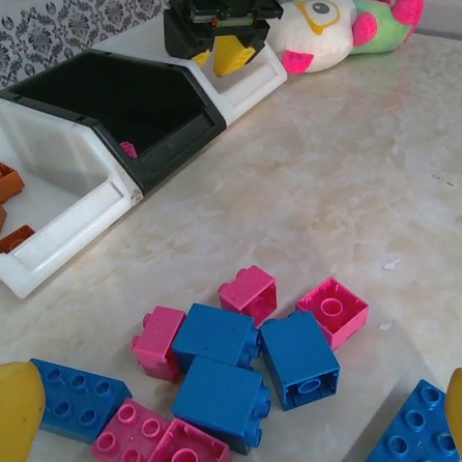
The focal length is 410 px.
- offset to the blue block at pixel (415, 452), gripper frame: 3 inches right / 4 inches down / 2 inches forward
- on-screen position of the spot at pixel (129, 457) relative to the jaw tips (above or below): Below
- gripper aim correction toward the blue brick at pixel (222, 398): 0 inches left / 3 inches down
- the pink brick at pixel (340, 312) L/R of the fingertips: Right
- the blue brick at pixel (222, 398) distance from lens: 8 inches
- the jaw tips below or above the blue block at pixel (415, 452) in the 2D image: Above
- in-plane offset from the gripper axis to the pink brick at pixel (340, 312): 2 inches right / 3 inches down
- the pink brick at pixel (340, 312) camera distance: 10 inches
